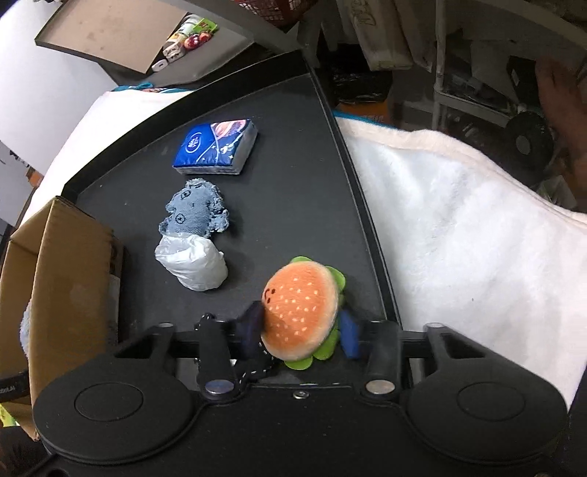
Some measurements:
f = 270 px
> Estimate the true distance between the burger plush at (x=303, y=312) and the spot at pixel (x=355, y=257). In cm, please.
About 6.7 cm.
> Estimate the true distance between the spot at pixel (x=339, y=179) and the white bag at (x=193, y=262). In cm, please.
About 12.0 cm.
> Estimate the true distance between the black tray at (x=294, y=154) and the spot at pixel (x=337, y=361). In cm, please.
About 16.4 cm.
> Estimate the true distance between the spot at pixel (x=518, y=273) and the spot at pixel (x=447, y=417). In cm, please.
About 14.3 cm.
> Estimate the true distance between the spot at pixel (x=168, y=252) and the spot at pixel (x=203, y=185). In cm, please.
About 7.8 cm.
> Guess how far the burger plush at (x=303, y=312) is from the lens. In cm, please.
About 12.1 cm.
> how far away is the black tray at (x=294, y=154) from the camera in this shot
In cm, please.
About 22.1 cm.
